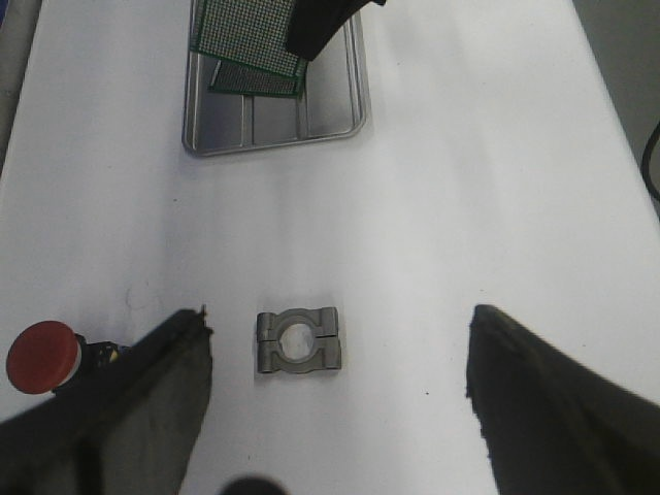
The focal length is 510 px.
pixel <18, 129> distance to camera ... 41.6cm
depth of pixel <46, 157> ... 40.2cm
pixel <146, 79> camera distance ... 42.7cm
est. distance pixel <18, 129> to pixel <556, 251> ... 41.9cm
